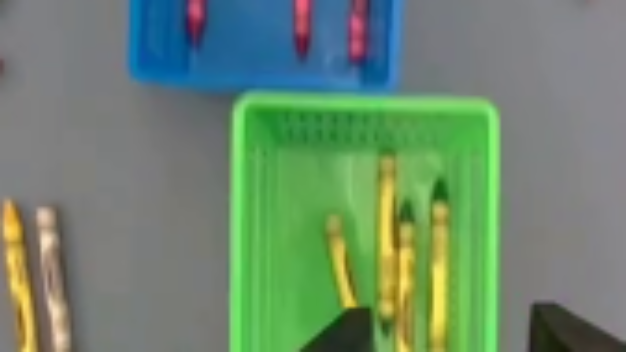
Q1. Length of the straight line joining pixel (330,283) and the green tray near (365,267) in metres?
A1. 0.019

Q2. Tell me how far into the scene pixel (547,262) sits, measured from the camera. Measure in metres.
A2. 0.330

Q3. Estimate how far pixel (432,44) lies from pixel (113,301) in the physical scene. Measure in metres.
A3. 0.205

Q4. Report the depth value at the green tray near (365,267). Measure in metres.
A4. 0.329

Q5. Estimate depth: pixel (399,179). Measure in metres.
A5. 0.334

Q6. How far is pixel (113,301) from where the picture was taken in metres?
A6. 0.333

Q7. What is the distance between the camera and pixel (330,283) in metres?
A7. 0.329

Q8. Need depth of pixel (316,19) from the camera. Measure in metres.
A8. 0.341

